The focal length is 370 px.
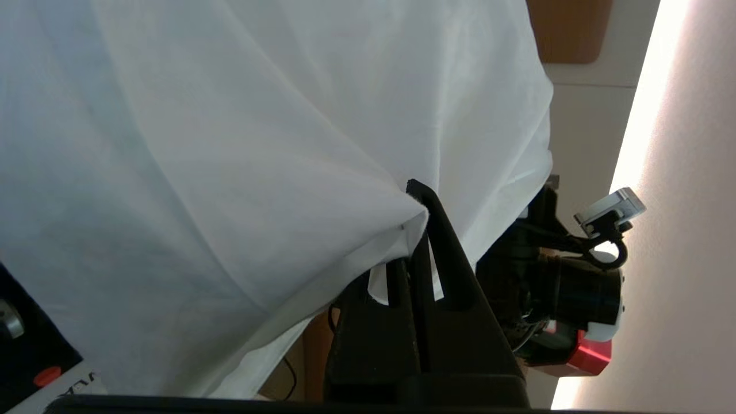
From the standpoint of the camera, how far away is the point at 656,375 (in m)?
1.234

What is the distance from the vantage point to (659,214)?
1.100 m

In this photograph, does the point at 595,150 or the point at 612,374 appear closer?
the point at 595,150

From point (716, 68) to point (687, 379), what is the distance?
0.942m

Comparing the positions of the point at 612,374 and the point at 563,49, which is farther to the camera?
the point at 612,374

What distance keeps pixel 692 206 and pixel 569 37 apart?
0.590 m

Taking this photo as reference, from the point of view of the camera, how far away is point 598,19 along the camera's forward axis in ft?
3.270

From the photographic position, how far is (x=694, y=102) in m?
0.996

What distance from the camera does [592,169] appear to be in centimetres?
112.0

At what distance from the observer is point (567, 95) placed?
1078 mm

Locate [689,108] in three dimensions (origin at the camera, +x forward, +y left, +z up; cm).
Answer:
(100.3, -85.6, 27.8)

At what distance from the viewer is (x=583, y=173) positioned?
1.135m

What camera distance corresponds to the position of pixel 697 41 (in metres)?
0.960

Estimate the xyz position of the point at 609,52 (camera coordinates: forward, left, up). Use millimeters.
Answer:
(1016, -650, 435)

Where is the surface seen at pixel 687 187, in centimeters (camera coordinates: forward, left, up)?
(105.2, -89.3, 7.0)

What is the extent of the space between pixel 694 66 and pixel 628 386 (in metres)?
1.027

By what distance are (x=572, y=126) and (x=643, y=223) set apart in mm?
365

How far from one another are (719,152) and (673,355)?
25.37 inches

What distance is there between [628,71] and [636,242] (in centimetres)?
50.6

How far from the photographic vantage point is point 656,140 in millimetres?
1052
